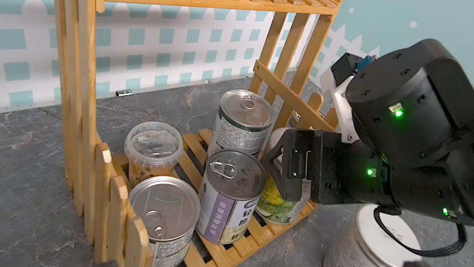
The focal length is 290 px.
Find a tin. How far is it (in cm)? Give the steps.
Pixel: (235, 173)
Endpoints: (200, 190), (256, 203)
Size in the image = √((256 − 200)² + (203 − 190)²) = 57 px
Real size ≈ 6.4 cm
Depth = focal length × real size ÷ size in the image = 290 × 6.4 ÷ 57 = 32.6 cm
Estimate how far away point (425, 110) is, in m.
0.173
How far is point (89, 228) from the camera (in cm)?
30.5
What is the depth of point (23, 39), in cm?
42.9
